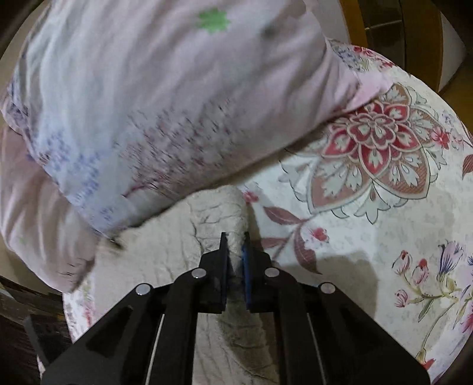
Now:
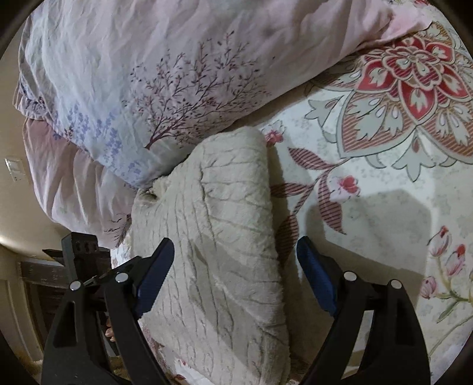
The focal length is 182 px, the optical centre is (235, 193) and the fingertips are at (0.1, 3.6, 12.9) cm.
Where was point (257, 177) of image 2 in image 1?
[239, 229]
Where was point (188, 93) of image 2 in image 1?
[181, 149]
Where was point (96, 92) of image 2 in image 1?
[88, 124]
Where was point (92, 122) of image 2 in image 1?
[73, 155]
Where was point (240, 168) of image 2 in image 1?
[226, 221]
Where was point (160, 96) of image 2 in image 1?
[152, 147]
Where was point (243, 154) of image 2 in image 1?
[227, 209]
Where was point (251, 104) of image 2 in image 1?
[233, 166]
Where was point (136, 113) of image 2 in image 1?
[123, 158]
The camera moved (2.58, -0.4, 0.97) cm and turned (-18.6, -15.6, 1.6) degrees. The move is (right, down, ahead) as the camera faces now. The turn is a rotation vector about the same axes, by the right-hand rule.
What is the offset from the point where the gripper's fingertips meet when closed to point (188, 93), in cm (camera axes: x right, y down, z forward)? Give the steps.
In image 1: (181, 149)
Lens distortion: too large to triangulate
Estimated depth ≈ 11.5 cm
Right of the camera ≈ -3.4 cm
Down from the camera ≈ -7.3 cm
From the fingertips = (right, down, depth) - fingertips = (-3.4, -7.3, 11.5) - (0.1, 3.6, 12.9) = (-3.5, -10.9, -1.4) cm
Would closing now pinch that exact spot? no
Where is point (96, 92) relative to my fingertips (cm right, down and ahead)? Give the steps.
In image 1: (88, 124)
Lens distortion: too large to triangulate
Estimated depth ≈ 11.2 cm
Right of the camera ≈ -13.0 cm
Down from the camera ≈ -9.4 cm
From the fingertips = (right, down, depth) - fingertips = (-13.0, -9.4, 11.2) - (0.1, 3.6, 12.9) = (-13.1, -13.0, -1.7) cm
Would closing now pinch that exact spot? no
